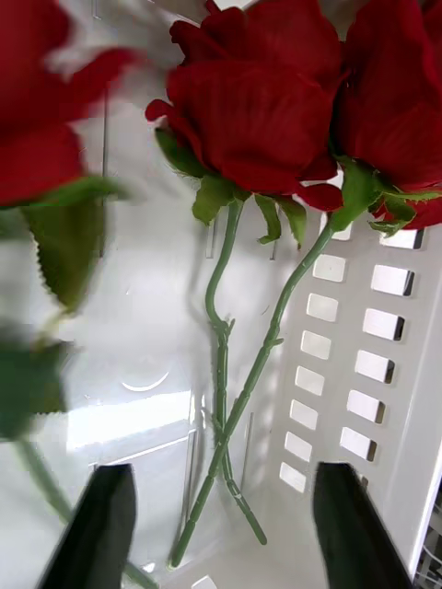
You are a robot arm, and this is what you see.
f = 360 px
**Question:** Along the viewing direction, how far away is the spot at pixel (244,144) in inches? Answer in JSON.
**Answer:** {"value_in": 5.3}

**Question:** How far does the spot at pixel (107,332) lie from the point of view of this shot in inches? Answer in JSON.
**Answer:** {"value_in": 6.6}

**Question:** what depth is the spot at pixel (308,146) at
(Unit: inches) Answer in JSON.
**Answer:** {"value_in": 5.2}

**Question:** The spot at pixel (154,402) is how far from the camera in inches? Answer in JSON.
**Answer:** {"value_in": 7.6}

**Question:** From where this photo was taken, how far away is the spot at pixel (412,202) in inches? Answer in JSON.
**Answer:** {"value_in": 6.0}

